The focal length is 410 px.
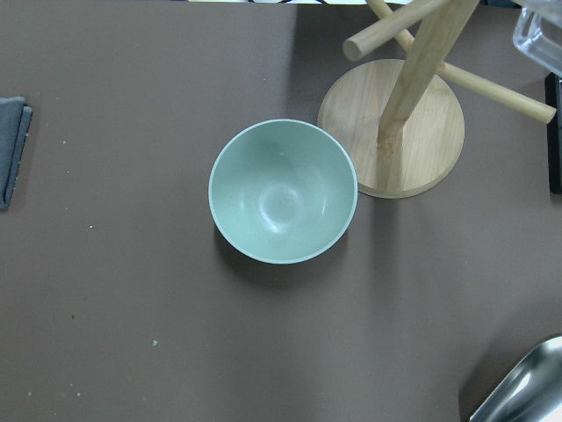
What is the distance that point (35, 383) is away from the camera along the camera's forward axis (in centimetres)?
39.9

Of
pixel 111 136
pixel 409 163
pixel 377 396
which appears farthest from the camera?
pixel 111 136

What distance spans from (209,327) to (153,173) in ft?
0.56

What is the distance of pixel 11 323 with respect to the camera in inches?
16.18

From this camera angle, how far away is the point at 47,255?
423mm

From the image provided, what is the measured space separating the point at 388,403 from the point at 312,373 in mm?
75

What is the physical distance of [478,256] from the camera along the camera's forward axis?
39.8 centimetres

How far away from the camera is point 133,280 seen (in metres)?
0.41

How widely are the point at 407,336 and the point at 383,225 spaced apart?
10.9 cm

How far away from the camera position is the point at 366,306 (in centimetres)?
39.5

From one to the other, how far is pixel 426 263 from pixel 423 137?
0.13 metres

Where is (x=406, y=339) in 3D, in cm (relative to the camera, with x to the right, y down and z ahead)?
(11.8, 12.4, 38.7)

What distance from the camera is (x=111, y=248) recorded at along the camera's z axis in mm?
420

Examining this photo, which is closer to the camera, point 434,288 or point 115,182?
point 434,288

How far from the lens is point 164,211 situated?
0.42 metres

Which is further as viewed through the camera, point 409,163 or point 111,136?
point 111,136

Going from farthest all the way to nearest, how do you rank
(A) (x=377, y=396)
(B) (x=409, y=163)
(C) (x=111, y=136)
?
(C) (x=111, y=136)
(B) (x=409, y=163)
(A) (x=377, y=396)

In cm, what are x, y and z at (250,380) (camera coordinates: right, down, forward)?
(-3.0, 16.3, 38.8)

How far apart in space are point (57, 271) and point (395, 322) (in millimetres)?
345

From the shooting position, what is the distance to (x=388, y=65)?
0.43 meters

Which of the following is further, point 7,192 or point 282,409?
point 7,192

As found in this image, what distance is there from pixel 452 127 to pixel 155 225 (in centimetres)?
32.1

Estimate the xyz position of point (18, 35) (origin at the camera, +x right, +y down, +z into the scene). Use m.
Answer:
(-0.310, -0.205, 0.476)
